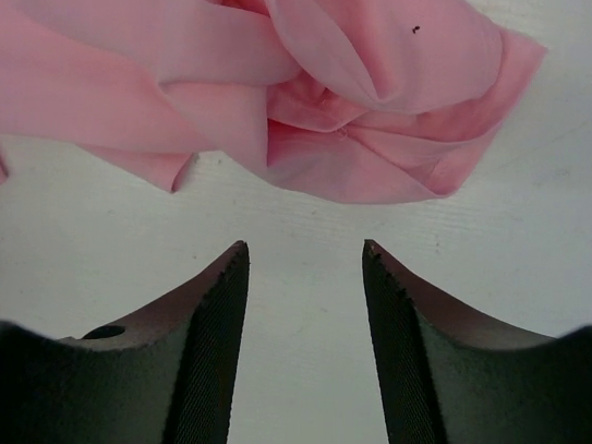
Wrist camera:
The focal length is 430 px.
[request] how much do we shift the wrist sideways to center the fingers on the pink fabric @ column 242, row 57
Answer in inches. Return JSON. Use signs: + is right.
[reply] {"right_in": -1.0}
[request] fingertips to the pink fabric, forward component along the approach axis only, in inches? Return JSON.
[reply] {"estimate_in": 2.6}
